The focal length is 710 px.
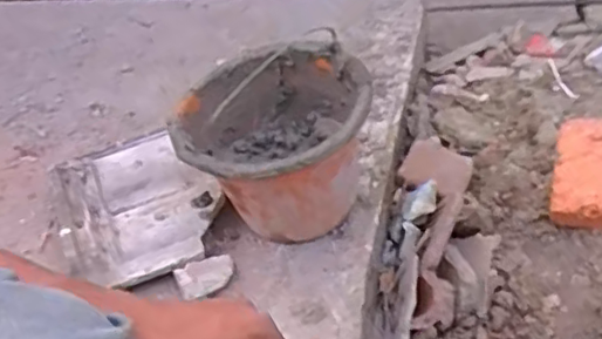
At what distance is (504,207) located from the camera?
1003 mm

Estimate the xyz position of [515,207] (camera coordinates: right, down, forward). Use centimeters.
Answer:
(30.5, 5.4, 99.9)

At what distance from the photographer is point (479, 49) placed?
1.280m

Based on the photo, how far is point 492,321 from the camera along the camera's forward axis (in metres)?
0.905

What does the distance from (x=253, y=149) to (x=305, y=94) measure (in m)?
0.100

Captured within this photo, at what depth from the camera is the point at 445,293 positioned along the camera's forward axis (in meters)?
0.885

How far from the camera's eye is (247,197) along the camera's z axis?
0.819 metres

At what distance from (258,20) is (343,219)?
2.129 feet

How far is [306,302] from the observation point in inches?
32.05

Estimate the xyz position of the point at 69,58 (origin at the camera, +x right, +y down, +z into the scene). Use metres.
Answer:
(-0.441, -0.211, 1.361)

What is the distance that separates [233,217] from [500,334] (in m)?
0.380

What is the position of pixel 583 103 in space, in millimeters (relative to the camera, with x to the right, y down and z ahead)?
(441, -101, 1108)

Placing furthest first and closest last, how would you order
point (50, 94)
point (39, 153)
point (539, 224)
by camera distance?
point (50, 94)
point (39, 153)
point (539, 224)

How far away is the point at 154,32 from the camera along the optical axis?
58.07 inches

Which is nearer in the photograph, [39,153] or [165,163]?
[165,163]

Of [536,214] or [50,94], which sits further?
[50,94]

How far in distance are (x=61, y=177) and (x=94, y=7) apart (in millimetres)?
630

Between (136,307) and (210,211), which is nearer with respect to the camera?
(136,307)

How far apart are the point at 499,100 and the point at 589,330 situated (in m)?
0.399

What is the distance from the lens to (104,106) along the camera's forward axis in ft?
3.972

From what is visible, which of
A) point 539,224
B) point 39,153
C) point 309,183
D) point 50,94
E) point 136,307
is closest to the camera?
point 136,307

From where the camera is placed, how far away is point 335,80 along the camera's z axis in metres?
0.877

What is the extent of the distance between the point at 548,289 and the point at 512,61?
467mm
